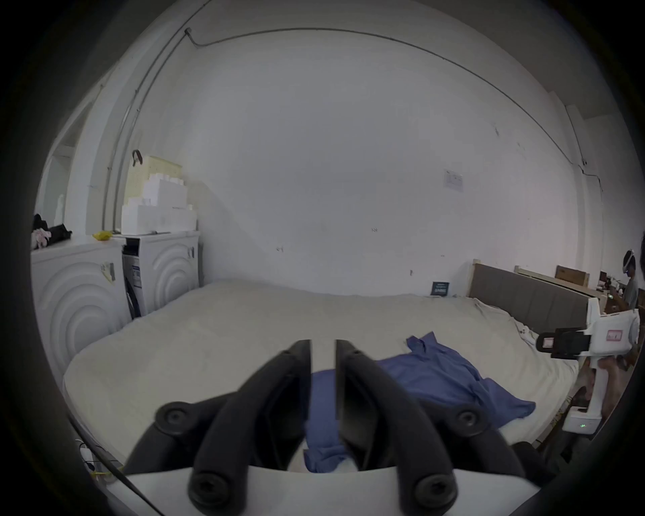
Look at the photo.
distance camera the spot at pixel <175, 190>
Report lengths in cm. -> 89.6 cm
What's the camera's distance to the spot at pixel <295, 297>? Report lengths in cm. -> 110.7 cm
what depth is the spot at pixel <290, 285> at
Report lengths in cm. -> 134.5 cm
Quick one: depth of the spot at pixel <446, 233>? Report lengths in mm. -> 1317 mm
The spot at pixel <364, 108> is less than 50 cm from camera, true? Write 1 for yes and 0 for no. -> 0
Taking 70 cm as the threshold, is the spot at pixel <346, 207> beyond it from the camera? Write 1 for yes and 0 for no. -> 1
